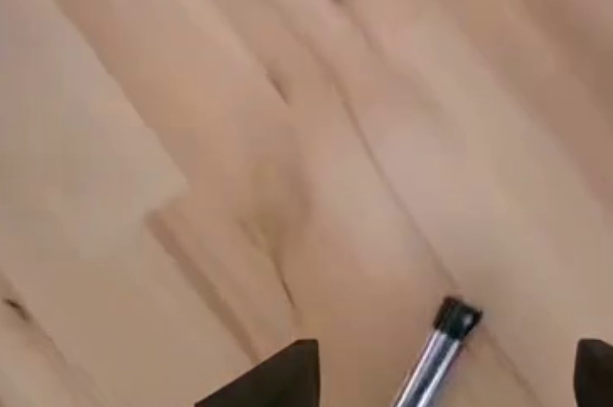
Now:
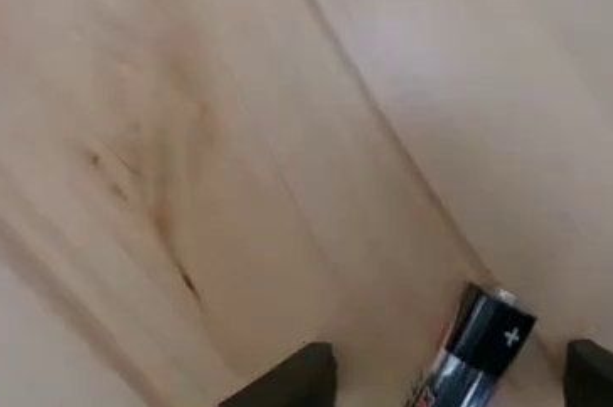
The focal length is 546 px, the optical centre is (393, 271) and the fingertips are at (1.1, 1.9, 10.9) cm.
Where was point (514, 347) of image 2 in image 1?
[469, 326]
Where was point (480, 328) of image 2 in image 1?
[451, 313]
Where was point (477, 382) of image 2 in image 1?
[450, 346]
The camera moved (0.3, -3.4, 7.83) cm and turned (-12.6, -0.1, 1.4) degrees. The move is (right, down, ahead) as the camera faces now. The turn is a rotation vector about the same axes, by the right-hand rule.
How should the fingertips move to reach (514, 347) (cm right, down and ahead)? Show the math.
Match in image 1: (469, 326)
Lens distortion: small
Without the rotation = (469, 326) rotated by (12.6, 0.1, -1.4) degrees = (470, 204)
Shift in y = 204 - 347 = -143 px
Pixels from centre = 204 - 271 = -67 px
Depth = (focal length × move down - pixels from centre × move ahead) / shift = (546 × (-3.4) - (-67) × 7.83) / (-143) = (-1856.4 - (-524.61)) / (-143) = -1331.79 / (-143) = 9.3 cm
Right of the camera = (x - centre x) × depth / focal length = (514 - 393) × 9.3 / 546 = 2.1 cm
Down from the camera = (y - centre y) × depth / focal length = (347 - 271) × 9.3 / 546 = 1.3 cm
Offset = (right, down, depth) - fingertips = (2.1, 1.3, 9.3) - (1.1, 1.9, 10.9) = (1.0, -0.6, -1.6) cm
Between the fingers? maybe
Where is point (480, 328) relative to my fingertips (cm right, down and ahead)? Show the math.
Match in image 1: (451, 313)
Lens distortion: small
Without the rotation = (451, 313) rotated by (12.6, 0.1, -1.4) degrees = (452, 191)
Shift in y = 191 - 328 = -137 px
Pixels from centre = 191 - 271 = -80 px
Depth = (focal length × move down - pixels from centre × move ahead) / shift = (546 × (-3.4) - (-80) × 7.83) / (-137) = (-1856.4 - (-626.4)) / (-137) = -1230 / (-137) = 9.0 cm
Right of the camera = (x - centre x) × depth / focal length = (480 - 393) × 9.0 / 546 = 1.4 cm
Down from the camera = (y - centre y) × depth / focal length = (328 - 271) × 9.0 / 546 = 0.9 cm
Offset = (right, down, depth) - fingertips = (1.4, 0.9, 9.0) - (1.1, 1.9, 10.9) = (0.3, -1.0, -1.9) cm
Between the fingers? maybe
